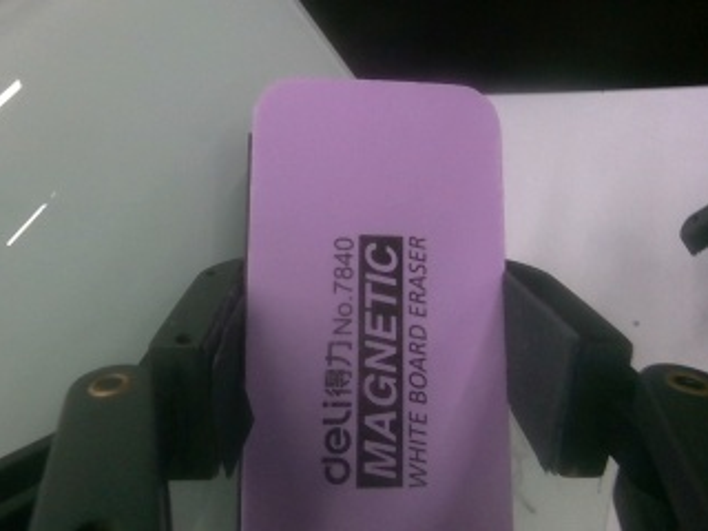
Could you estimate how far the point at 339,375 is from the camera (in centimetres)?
7.7

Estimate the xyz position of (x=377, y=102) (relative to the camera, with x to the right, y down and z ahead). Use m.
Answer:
(0.004, -0.029, 0.085)

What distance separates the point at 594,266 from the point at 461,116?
0.288 meters

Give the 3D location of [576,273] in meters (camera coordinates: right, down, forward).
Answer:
(0.150, 0.005, 0.336)

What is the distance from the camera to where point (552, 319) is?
73 mm

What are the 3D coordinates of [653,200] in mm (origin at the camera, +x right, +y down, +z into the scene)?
(215, -47, 357)

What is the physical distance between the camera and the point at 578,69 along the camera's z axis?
0.479m

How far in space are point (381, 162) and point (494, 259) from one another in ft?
0.084

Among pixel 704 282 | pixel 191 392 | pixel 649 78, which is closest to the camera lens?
pixel 191 392

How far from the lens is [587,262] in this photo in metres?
0.339

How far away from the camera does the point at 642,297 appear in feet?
1.025

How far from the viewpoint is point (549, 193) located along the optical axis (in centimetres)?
38.8

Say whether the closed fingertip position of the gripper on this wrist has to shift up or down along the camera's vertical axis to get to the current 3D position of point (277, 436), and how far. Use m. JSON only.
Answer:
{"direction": "down", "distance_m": 0.020}

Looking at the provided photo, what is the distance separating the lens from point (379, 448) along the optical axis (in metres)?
0.078

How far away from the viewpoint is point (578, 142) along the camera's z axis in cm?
41.4

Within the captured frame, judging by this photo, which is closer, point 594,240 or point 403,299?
point 403,299

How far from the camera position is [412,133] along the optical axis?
3.34 inches

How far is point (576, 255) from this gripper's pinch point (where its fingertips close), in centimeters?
27.8

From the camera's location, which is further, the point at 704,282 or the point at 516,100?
the point at 516,100

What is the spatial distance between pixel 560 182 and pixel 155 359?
15.23 inches

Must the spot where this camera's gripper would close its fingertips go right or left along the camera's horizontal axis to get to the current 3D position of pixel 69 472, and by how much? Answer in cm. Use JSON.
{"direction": "left", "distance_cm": 3.2}

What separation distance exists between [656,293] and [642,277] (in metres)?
0.013

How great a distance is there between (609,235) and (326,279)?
12.87 inches

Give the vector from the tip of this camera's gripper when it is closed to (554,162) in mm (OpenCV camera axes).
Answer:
(162, -93, 293)

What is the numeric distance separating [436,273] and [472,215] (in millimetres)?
12

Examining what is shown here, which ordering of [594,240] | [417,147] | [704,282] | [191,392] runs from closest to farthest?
[191,392]
[417,147]
[704,282]
[594,240]

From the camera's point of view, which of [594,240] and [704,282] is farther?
[594,240]
